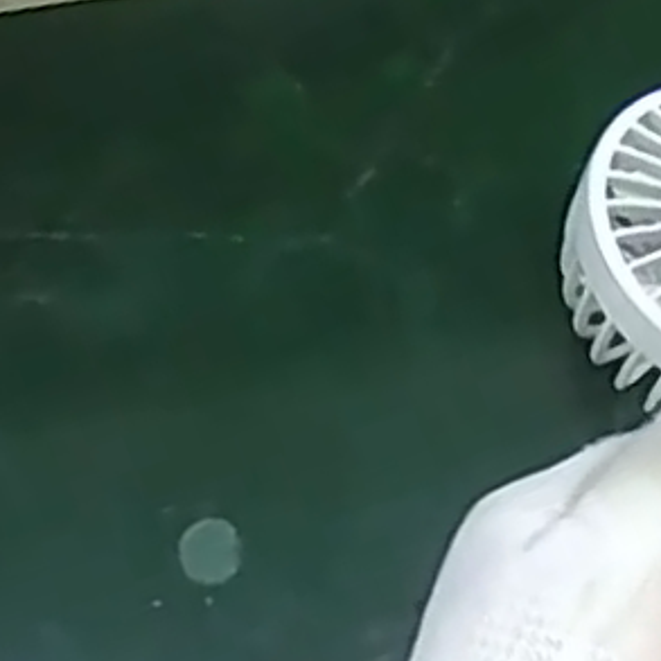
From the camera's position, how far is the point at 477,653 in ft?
0.818

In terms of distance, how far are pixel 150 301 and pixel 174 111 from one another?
63 mm

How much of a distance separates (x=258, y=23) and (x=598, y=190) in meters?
0.147

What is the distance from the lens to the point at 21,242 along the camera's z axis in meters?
0.392

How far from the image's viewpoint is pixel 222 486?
354mm

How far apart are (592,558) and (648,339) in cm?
6.8

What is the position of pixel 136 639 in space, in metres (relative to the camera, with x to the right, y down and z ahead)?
(-0.047, 0.076, 0.342)

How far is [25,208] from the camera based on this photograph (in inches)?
15.63

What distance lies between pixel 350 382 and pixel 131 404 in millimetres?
58

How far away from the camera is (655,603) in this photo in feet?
0.812

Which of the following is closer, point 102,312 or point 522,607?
point 522,607

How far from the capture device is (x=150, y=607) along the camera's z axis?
344mm

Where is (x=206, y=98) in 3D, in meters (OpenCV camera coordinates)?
(-0.037, -0.070, 0.404)

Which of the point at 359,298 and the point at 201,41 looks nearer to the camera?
the point at 359,298

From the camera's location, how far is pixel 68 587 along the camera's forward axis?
0.349 m

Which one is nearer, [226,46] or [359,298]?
[359,298]

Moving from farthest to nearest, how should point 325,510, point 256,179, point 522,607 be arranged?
1. point 256,179
2. point 325,510
3. point 522,607

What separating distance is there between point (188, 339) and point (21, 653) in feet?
0.293

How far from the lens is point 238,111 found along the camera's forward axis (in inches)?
15.78

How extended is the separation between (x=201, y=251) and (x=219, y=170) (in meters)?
0.027

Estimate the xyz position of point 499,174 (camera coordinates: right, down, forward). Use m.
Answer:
(0.048, -0.044, 0.380)

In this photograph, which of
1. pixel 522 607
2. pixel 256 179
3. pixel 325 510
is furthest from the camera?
pixel 256 179

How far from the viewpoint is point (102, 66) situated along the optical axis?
41.5 centimetres
